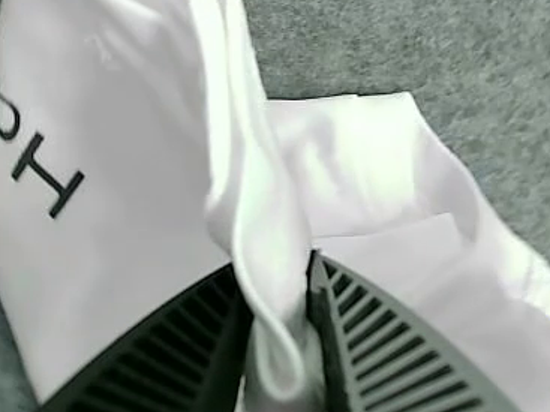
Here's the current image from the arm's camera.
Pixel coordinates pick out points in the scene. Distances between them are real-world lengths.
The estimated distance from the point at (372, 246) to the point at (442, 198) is 1.2 in.
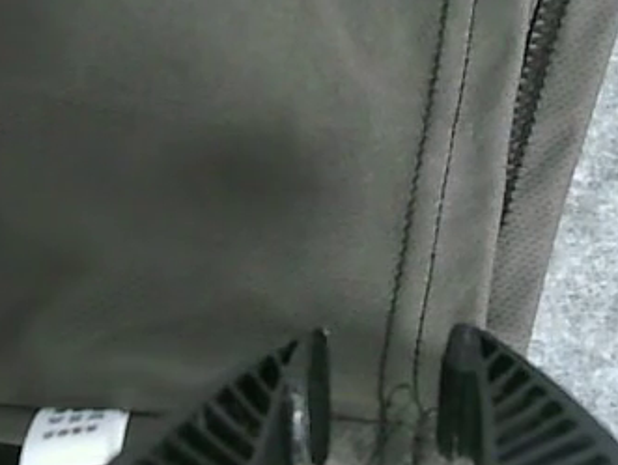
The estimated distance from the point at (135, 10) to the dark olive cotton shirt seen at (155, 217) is 1.7 in.
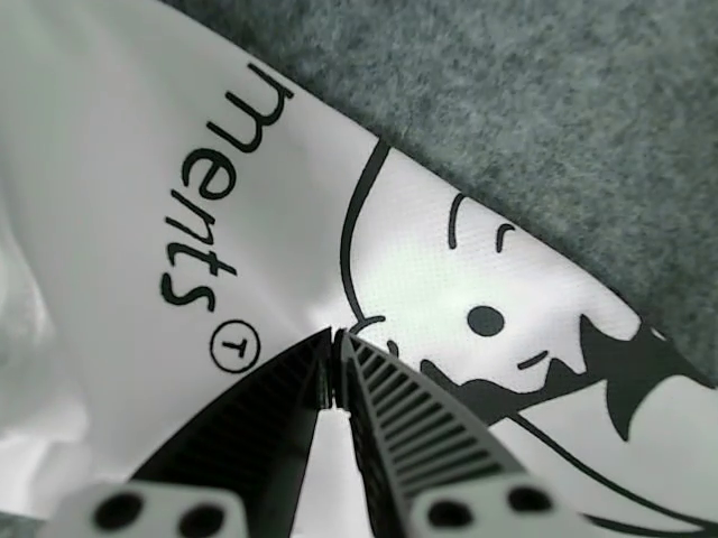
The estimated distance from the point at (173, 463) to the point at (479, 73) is 4.6 in.
